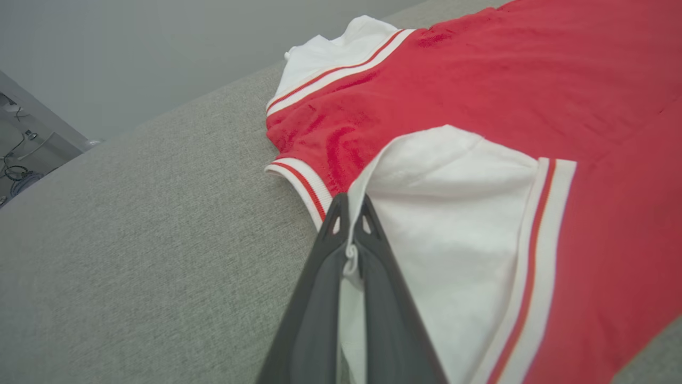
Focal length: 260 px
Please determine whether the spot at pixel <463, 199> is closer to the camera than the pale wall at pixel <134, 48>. Yes
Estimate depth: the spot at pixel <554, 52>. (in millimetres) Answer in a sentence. The depth is 204 mm.
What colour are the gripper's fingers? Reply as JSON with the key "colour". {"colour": "dark grey"}
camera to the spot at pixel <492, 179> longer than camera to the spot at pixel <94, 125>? No
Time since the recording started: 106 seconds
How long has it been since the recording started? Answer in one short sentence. It has been 106 seconds since the recording started.
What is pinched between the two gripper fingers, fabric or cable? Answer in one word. Fabric
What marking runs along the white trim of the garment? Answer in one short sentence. A stripe runs along the white trim.
